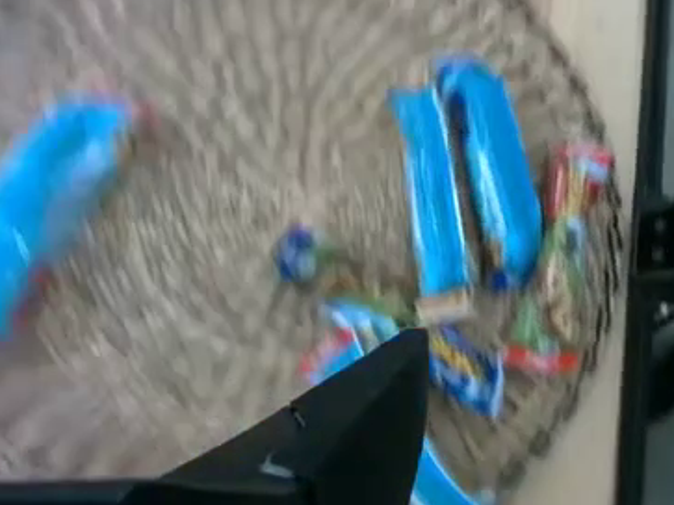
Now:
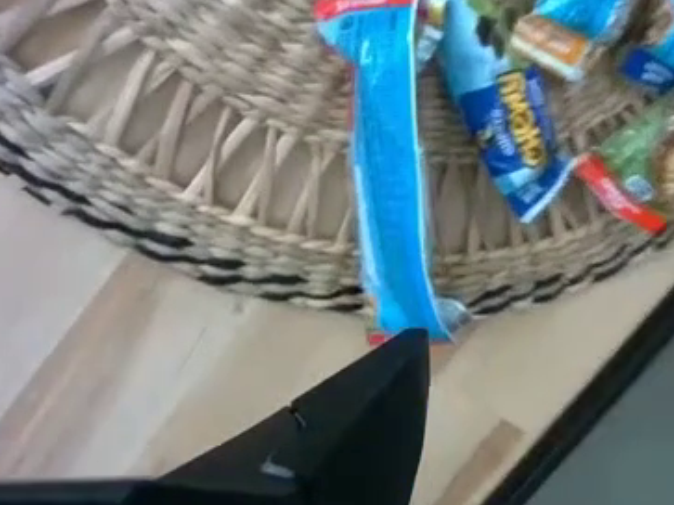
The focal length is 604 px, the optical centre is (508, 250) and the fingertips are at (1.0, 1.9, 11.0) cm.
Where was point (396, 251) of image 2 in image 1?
[427, 481]
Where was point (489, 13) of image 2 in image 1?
[398, 312]
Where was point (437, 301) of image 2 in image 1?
[472, 498]
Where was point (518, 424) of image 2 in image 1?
out of view
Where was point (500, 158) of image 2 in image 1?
[454, 385]
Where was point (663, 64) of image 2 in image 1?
[513, 269]
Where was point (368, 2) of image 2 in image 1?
[329, 349]
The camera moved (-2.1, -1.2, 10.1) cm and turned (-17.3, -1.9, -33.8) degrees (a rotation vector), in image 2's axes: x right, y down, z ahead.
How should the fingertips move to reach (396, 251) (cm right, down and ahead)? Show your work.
In image 1: (427, 481)
Lens distortion: small, but there's too little parallax to triangulate reliably
Estimated depth ~ 20.2 cm
Right of the camera = (x - centre x) * depth / focal length = (396 - 508) * 20.2 / 604 = -3.7 cm
Down from the camera = (y - centre y) * depth / focal length = (251 - 250) * 20.2 / 604 = 0.0 cm
Offset = (right, down, depth) - fingertips = (-3.7, 0.0, 20.2) - (1.0, 1.9, 11.0) = (-4.7, -1.9, 9.2) cm
Between the fingers? no
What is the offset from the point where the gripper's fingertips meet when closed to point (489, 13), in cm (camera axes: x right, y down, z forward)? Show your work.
In image 1: (398, 312)
Lens distortion: small
Without the rotation = (398, 312) rotated by (17.3, 1.9, 33.8) degrees = (452, 70)
Shift in y = 70 - 13 = 57 px
Pixels from centre = 70 - 250 = -180 px
Depth = (focal length * move down - pixels from centre * move ahead) / shift = (604 * (-1.2) - (-180) * 10.1) / 57 = (-724.8 - (-1818)) / 57 = 1093.2 / 57 = 19.2 cm
Right of the camera = (x - centre x) * depth / focal length = (489 - 508) * 19.2 / 604 = -0.6 cm
Down from the camera = (y - centre y) * depth / focal length = (13 - 250) * 19.2 / 604 = -7.5 cm
Offset = (right, down, depth) - fingertips = (-0.6, -7.5, 19.2) - (1.0, 1.9, 11.0) = (-1.6, -9.4, 8.2) cm
Between the fingers? no
